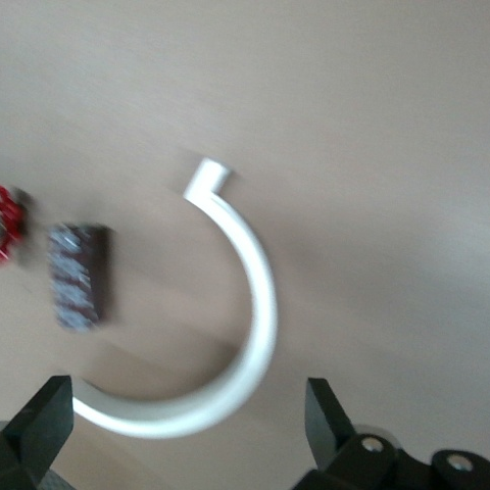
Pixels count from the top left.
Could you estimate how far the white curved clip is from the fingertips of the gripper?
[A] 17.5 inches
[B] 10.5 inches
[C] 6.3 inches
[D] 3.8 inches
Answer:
D
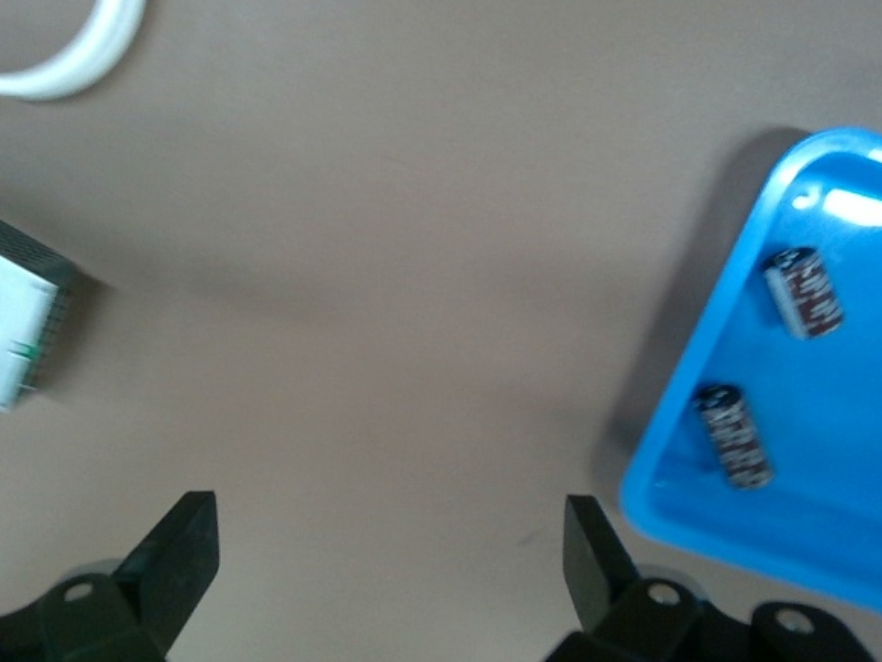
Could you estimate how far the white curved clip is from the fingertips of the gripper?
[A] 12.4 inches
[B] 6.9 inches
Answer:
A
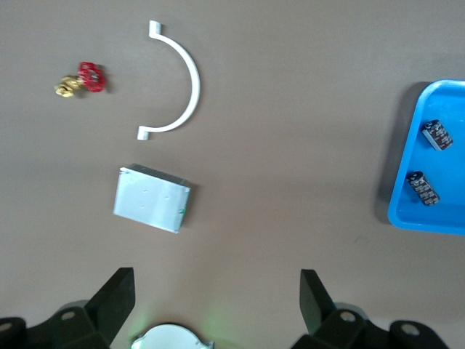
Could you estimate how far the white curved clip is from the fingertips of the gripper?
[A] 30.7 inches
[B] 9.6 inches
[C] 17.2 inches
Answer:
C
